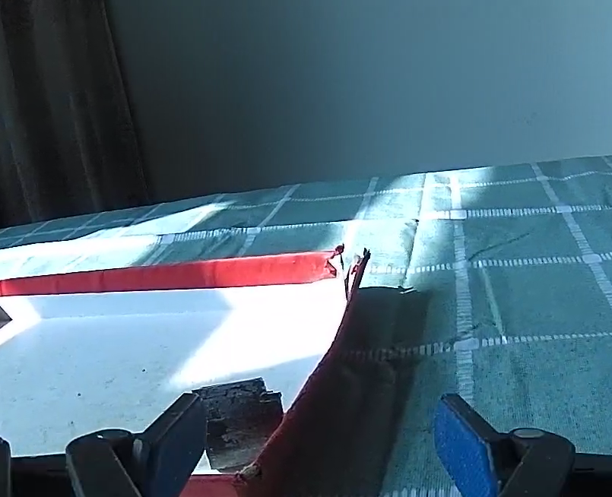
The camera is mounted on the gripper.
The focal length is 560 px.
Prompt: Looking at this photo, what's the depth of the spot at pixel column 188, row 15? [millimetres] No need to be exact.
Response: 1243 mm

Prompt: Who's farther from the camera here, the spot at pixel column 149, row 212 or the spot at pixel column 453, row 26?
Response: the spot at pixel column 453, row 26

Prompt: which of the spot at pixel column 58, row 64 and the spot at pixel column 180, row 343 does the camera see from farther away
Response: the spot at pixel column 58, row 64

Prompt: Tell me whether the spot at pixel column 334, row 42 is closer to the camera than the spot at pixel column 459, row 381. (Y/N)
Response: N

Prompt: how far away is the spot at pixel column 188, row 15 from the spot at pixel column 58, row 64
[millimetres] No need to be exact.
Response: 332 mm

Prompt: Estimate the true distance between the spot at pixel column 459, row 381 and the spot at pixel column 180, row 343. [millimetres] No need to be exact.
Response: 168 mm

